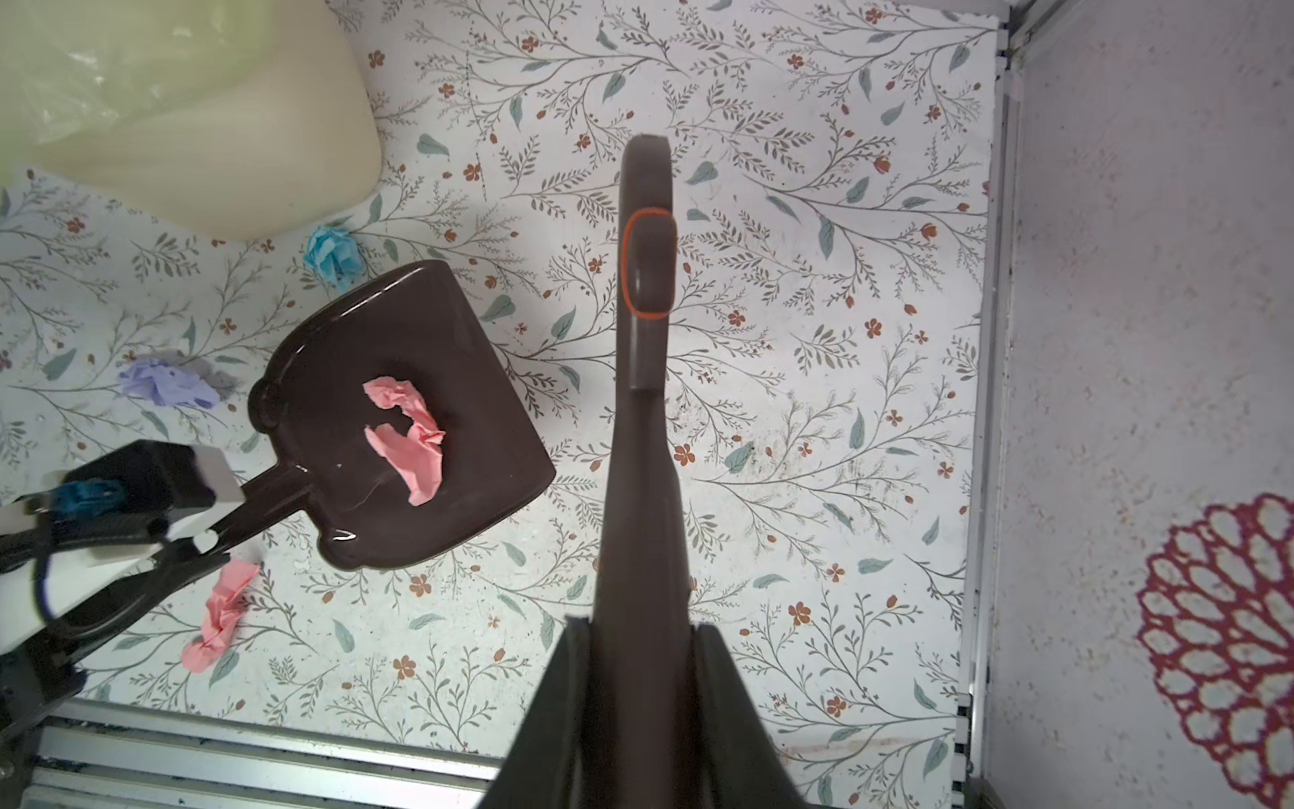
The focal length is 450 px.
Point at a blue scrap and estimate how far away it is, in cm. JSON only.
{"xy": [333, 253], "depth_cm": 40.0}
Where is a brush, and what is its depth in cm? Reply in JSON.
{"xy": [648, 266], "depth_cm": 13.5}
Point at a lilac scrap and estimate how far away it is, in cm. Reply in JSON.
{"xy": [168, 381], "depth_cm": 38.7}
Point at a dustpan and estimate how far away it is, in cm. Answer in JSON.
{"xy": [420, 315], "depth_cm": 29.7}
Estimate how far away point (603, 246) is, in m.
0.422
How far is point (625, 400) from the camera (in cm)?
14.7
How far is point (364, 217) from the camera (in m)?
0.420
